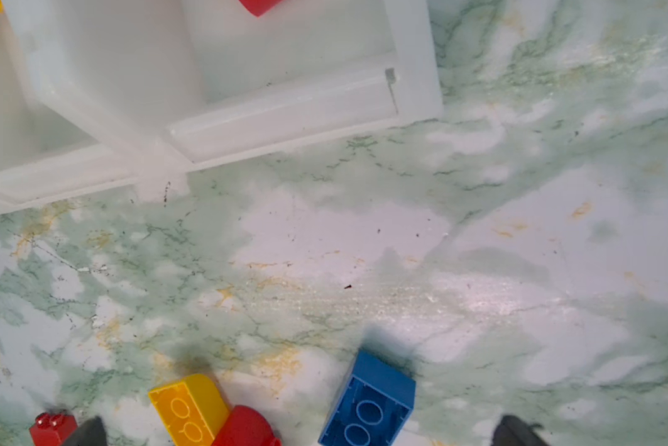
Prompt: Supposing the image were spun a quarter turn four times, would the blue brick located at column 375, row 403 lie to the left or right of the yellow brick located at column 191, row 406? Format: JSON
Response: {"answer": "right"}

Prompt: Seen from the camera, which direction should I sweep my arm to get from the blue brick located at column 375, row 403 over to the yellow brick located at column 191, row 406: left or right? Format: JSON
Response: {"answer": "left"}

